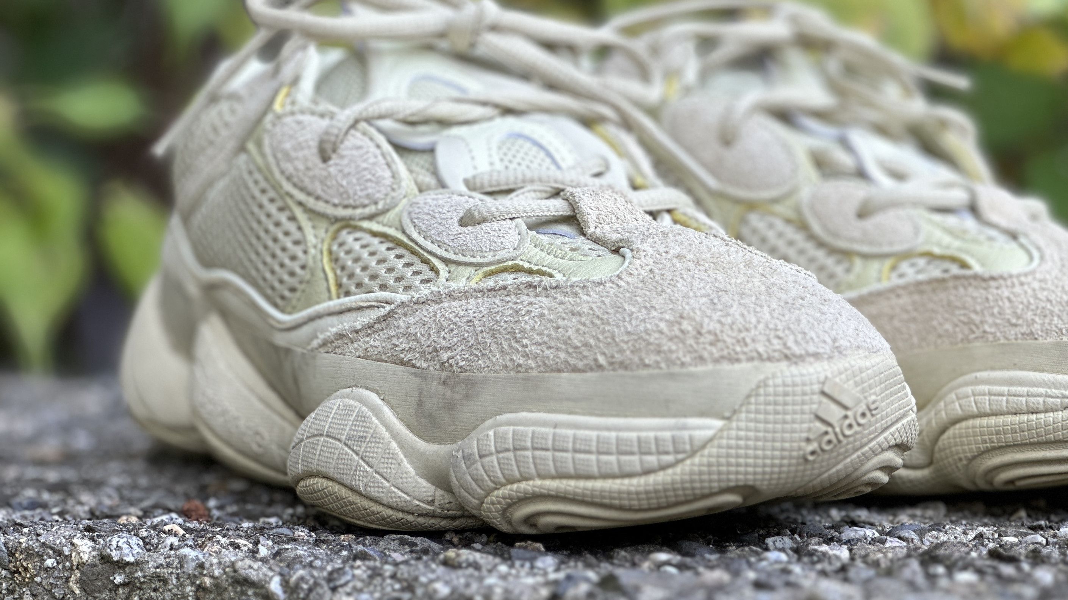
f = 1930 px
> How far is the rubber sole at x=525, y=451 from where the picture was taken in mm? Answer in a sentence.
It's about 475 millimeters away.
